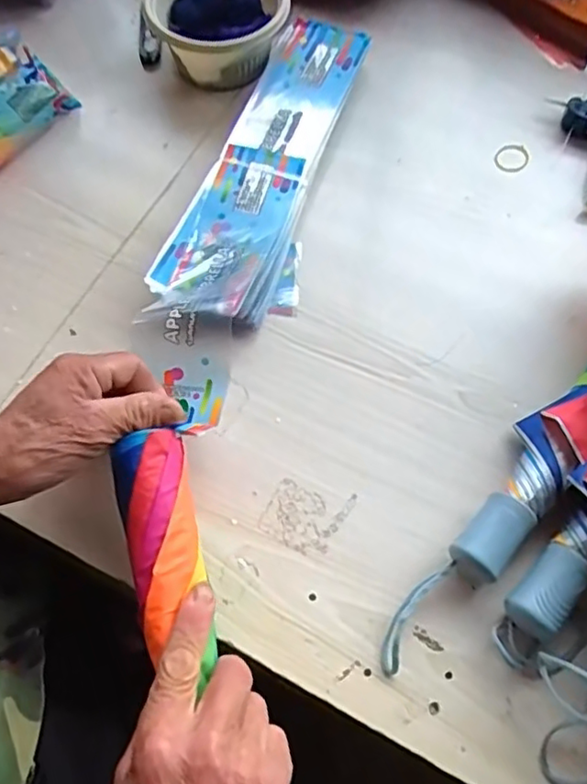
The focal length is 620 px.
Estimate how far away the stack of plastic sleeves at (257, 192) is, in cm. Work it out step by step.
Opposite edges: (310, 17), (198, 312)
Physical size ~ 29.7 cm
Size in pixels = sqrt((310 - 198)**2 + (312 - 17)**2) = 316 px
Distance = focal length * physical size / size in pixels = 620 * 29.7 / 316 = 58.3 cm
